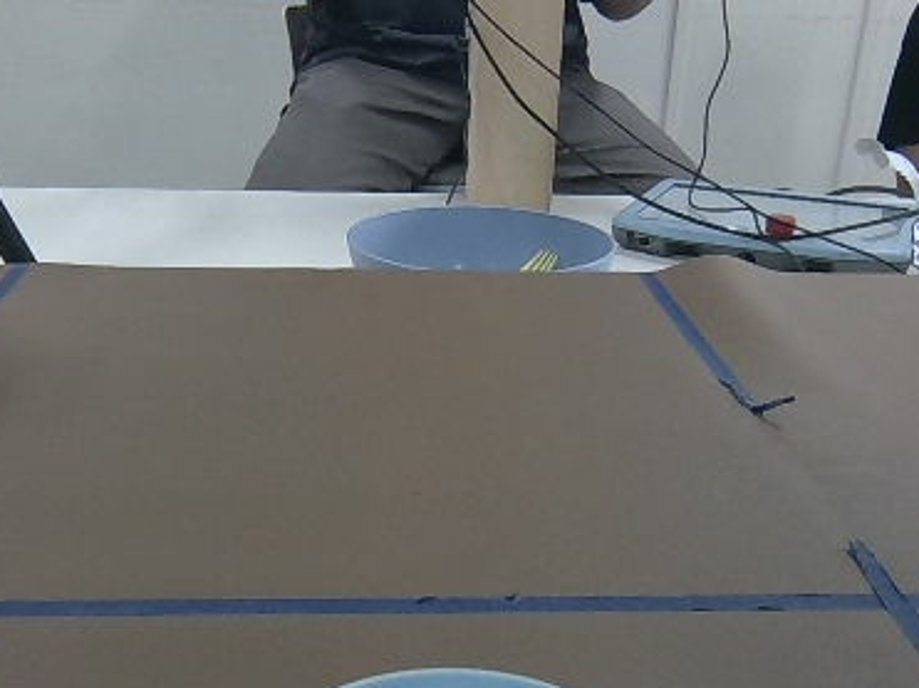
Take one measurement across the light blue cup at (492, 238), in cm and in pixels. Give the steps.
Real span ≈ 19.7 cm
Opposite edges: (348, 238), (610, 238)
Apparent span = 610 - 348 = 262 px
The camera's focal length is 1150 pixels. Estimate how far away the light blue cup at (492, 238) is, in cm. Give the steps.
Distance from the camera = focal length * real span / apparent span = 1150 * 19.7 / 262 = 86.5 cm
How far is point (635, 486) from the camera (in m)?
0.48
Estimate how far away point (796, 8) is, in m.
2.51
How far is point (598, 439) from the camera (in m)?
0.52
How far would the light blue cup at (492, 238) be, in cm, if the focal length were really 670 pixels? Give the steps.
Distance from the camera = focal length * real span / apparent span = 670 * 19.7 / 262 = 50.4 cm
